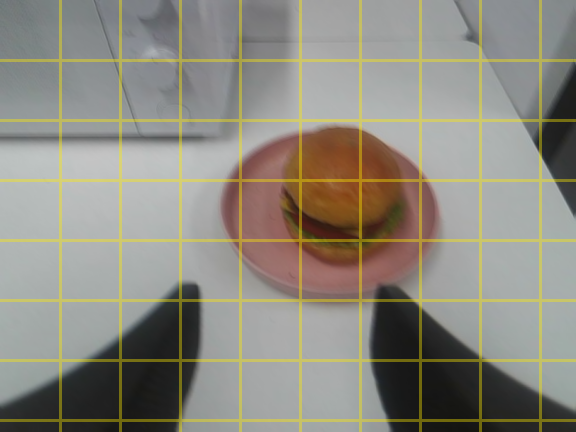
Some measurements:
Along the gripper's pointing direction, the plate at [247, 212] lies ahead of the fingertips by 31 centimetres.
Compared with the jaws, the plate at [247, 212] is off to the left.
